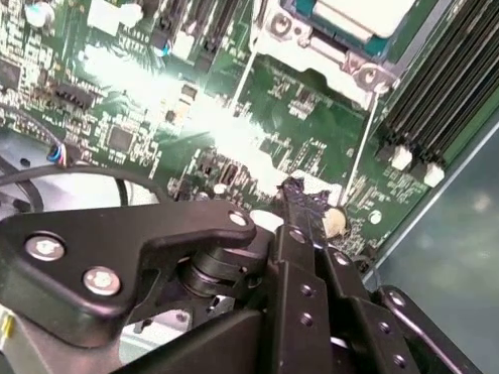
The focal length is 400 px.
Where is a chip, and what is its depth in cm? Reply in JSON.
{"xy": [7, 73], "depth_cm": 19.0}
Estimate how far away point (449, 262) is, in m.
0.192
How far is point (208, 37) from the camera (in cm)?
17.4
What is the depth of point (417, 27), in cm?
17.6
